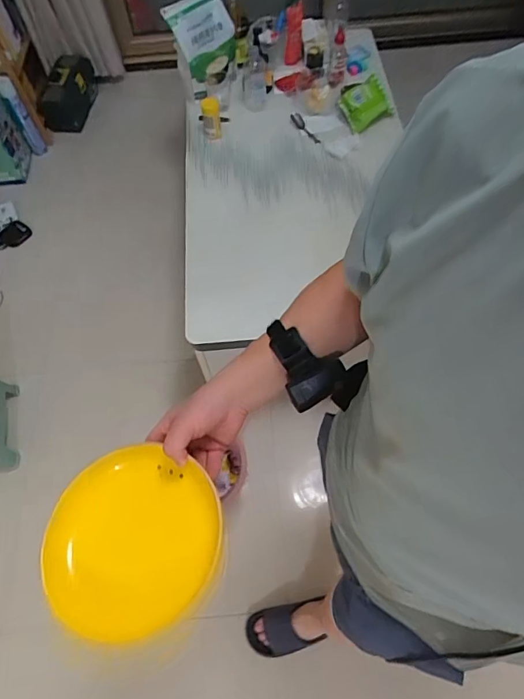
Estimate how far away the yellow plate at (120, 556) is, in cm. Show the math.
Edge pixels: (131, 445), (131, 644)
True size: about 21.6 cm
Size in the image = 644 - 445 = 199 px
Focal length: about 450 px
Depth = focal length * true size / size in the image = 450 * 21.6 / 199 = 48.8 cm
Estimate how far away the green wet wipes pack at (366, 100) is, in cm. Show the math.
Edge pixels: (342, 115), (385, 92)
True size: about 13.1 cm
Size in the image = sqrt((385 - 342)^2 + (115 - 92)^2) = 49 px
Depth = focal length * true size / size in the image = 450 * 13.1 / 49 = 120.3 cm
